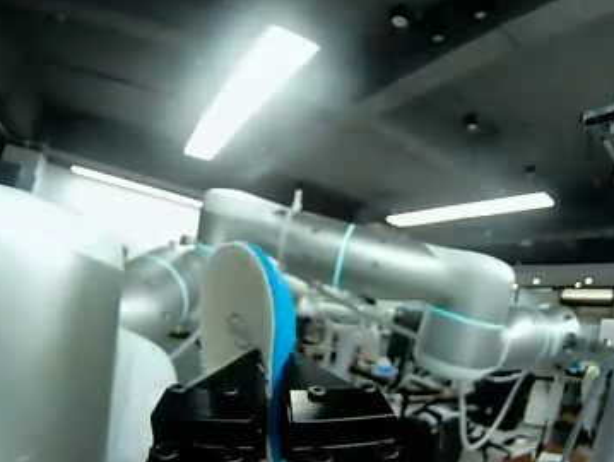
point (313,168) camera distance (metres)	4.35
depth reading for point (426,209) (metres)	4.18
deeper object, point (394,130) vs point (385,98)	point (394,130)
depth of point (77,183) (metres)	4.40
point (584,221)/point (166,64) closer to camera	point (166,64)
